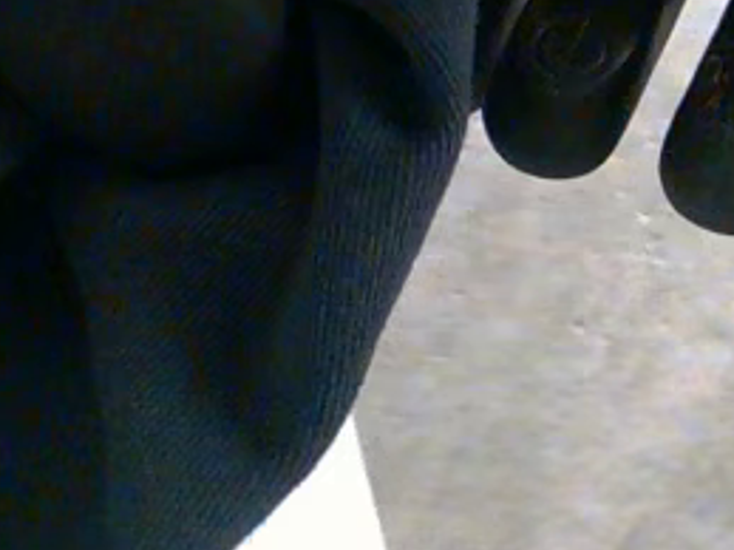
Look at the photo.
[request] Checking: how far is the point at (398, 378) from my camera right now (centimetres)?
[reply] 80.0 cm.
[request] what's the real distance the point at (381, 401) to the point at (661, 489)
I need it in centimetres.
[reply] Approximately 28.2 cm.
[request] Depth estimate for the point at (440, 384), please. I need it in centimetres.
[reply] I'd estimate 81.2 cm.
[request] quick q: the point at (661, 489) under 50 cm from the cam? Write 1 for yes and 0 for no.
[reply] 0
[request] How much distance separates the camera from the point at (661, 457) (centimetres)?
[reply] 91.3 cm or so.
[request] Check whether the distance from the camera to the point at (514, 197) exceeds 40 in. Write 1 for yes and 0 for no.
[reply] 0
